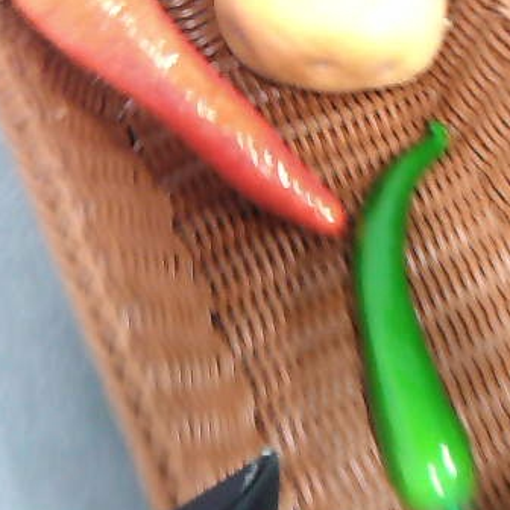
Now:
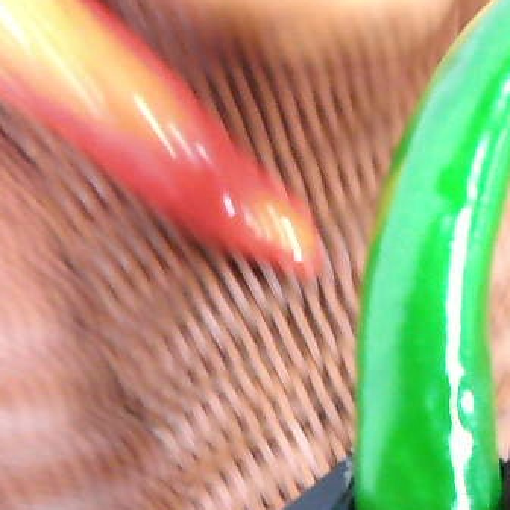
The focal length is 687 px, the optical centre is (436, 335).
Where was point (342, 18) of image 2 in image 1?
[367, 83]
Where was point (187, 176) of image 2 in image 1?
[268, 178]
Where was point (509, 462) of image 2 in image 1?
on the gripper
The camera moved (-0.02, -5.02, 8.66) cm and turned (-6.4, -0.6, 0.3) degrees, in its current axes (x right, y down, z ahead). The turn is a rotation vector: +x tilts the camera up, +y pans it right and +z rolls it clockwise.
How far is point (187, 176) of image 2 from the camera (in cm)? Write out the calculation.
In image 1: (268, 178)
Lens distortion: small
Without the rotation = (268, 178) rotated by (6.4, 0.6, -0.3) degrees = (269, 96)
Disparity in x = 269 - 187 = 82 px
Pixels from centre = 269 - 436 = -167 px
Depth = (focal length * move right - pixels from centre * move ahead) / disparity = (687 * (-0.02) - (-167) * 8.66) / 82 = (-13.74 - (-1446.22)) / 82 = 1432.48 / 82 = 17.5 cm
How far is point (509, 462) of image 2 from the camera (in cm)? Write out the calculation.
In image 1: it moves with the camera, so can't triangulate
Estimated depth: about 12.6 cm
